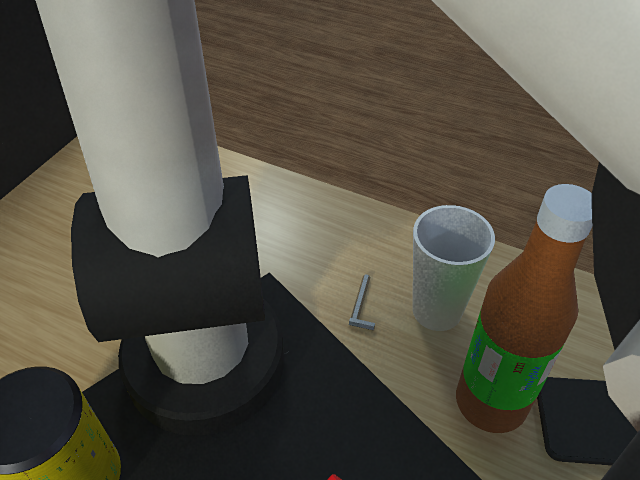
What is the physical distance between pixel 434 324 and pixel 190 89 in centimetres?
31.9

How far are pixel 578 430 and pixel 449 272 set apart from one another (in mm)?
162

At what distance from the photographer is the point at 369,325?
0.56 metres

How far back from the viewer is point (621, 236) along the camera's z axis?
0.16 metres

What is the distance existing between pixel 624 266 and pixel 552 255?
208 millimetres

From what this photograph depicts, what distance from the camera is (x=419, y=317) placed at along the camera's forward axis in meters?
0.57

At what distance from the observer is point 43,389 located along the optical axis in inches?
16.17

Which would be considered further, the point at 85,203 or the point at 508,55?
the point at 85,203

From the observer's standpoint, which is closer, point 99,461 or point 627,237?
point 627,237

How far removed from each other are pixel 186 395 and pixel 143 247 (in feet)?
0.51

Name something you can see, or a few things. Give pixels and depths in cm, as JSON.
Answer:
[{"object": "cup", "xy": [445, 278], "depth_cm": 50.0}]

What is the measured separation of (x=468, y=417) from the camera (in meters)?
0.51

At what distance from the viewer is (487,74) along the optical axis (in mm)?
1934

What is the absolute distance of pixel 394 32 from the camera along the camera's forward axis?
2.10 m

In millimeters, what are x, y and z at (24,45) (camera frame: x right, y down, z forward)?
(-307, -202, 649)

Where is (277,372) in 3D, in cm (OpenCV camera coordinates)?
(-3.5, 10.9, 51.6)

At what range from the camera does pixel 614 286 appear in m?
0.17

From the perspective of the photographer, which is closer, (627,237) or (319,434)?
(627,237)
